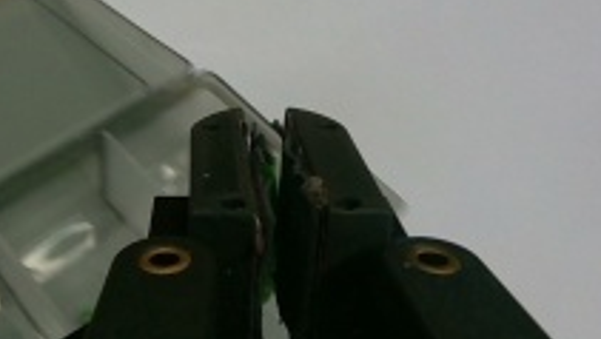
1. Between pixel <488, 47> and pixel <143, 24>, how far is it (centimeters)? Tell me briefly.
Going straight from pixel <143, 24> to pixel <488, 47> covers 17.8 cm.
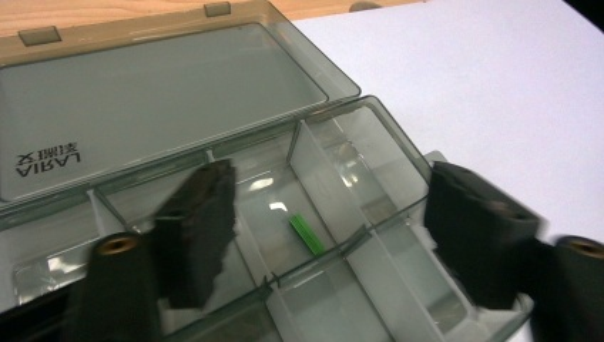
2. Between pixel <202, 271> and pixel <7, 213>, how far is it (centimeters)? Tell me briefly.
Going straight from pixel <7, 213> to pixel <202, 271> covers 10.1 cm.
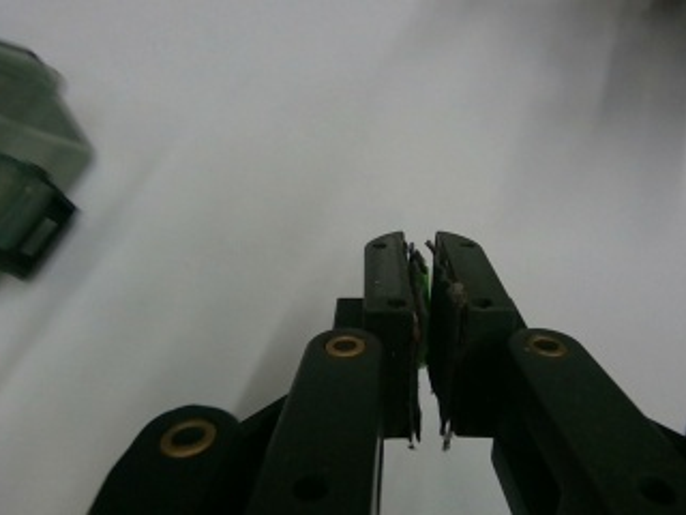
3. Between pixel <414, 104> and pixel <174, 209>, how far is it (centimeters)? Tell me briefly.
Going straight from pixel <174, 209> to pixel <414, 104> covers 10.2 cm.
